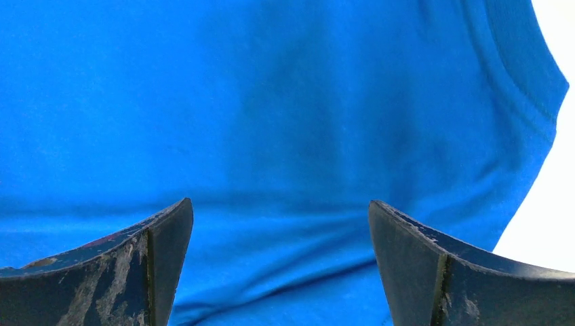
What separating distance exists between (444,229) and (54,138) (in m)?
0.268

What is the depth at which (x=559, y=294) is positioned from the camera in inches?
1.85

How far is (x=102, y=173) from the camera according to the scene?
0.209 meters

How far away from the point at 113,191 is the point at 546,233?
0.887 ft

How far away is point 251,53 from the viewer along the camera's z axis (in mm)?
165

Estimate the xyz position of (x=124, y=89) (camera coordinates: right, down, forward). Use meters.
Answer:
(-0.106, -0.049, 0.188)

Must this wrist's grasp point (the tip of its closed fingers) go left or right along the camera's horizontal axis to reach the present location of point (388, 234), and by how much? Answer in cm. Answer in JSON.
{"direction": "right", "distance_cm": 4.5}

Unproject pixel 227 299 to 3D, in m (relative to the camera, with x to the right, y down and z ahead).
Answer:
(-0.044, 0.098, 0.212)

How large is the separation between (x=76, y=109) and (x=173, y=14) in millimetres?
99

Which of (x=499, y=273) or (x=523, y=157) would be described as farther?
(x=523, y=157)

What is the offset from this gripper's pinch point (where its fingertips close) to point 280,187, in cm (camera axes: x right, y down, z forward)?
(-0.1, -0.7, 3.1)

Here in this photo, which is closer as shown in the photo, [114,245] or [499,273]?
[499,273]

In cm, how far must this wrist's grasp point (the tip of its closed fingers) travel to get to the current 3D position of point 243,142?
5.1

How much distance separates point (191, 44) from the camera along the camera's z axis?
171mm

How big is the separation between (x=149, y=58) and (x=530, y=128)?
0.700 ft

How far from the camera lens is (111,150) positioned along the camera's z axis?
202mm

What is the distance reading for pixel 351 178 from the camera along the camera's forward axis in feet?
0.554

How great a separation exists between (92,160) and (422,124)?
21.9 centimetres

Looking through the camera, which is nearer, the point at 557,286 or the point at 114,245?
the point at 557,286

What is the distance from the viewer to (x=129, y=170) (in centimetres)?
20.3

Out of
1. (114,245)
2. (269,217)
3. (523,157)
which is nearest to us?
(114,245)

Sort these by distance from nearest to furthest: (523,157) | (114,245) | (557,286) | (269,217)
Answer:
(557,286) → (114,245) → (523,157) → (269,217)

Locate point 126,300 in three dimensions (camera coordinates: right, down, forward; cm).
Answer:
(-4.7, 4.0, 8.5)

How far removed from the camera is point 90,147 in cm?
20.6

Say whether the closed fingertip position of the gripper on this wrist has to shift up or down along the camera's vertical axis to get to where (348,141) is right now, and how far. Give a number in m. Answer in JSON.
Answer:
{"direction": "up", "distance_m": 0.034}

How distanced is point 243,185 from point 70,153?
13.4 cm

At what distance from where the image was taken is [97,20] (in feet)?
0.592
